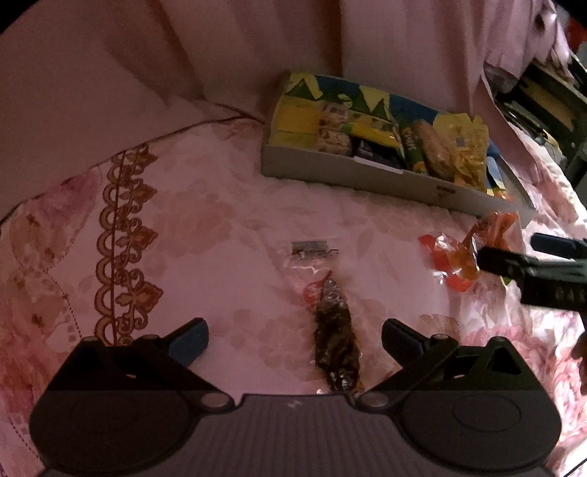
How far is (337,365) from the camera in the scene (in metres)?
0.149

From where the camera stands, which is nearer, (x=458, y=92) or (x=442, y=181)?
(x=442, y=181)

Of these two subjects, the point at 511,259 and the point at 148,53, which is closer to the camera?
the point at 511,259

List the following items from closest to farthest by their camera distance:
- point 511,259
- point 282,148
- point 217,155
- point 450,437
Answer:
1. point 450,437
2. point 511,259
3. point 282,148
4. point 217,155

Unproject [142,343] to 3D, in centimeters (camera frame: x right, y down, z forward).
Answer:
(-5.7, 3.3, 8.5)

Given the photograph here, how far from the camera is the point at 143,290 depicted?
159 millimetres

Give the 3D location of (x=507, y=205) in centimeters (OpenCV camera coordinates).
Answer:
(25.4, -5.9, 24.8)

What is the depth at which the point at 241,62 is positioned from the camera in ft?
1.004

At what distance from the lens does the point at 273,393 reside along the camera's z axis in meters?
0.139

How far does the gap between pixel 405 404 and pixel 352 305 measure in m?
0.126

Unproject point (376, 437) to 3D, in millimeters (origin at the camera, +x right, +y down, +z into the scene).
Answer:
(17, 38, 46)

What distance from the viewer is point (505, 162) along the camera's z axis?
31.6 centimetres

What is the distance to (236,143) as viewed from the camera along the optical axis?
10.66 inches

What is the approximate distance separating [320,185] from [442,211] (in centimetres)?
13.7

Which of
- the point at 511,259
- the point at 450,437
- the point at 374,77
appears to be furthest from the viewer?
the point at 374,77

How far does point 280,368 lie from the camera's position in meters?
0.148

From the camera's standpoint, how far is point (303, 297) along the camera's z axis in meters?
0.178

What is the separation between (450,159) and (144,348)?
1.048 feet

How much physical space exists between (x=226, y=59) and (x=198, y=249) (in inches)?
11.04

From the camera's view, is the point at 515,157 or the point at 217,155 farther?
the point at 515,157

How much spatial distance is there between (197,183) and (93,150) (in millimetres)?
135

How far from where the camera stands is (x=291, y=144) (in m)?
0.284

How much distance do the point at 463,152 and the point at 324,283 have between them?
0.219 metres
